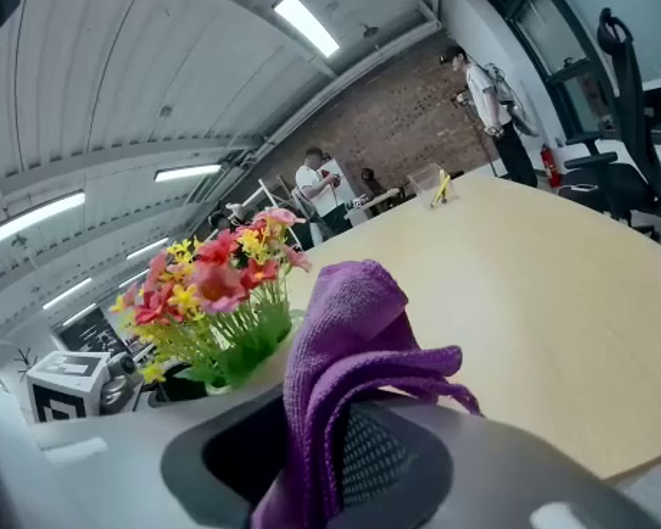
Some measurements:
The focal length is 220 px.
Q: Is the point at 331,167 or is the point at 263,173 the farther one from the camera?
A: The point at 263,173
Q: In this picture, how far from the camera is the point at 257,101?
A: 9.4 feet
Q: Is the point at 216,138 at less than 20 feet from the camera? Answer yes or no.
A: Yes
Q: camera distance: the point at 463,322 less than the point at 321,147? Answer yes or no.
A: Yes
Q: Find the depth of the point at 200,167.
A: 9.7 feet
